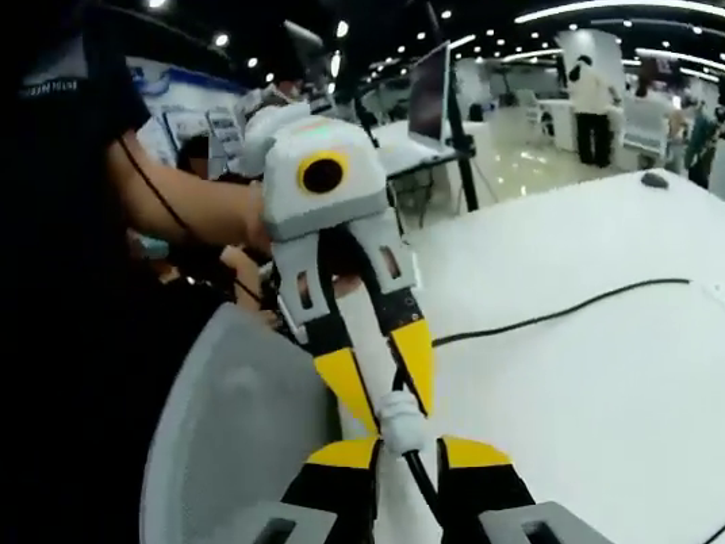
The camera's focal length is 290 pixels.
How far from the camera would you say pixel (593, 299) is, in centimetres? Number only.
29.8
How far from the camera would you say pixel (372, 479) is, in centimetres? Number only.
6.7
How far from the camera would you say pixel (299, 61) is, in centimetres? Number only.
100.9
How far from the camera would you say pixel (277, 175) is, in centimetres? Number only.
14.2
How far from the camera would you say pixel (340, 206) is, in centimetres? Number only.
17.0
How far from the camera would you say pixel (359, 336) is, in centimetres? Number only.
40.9
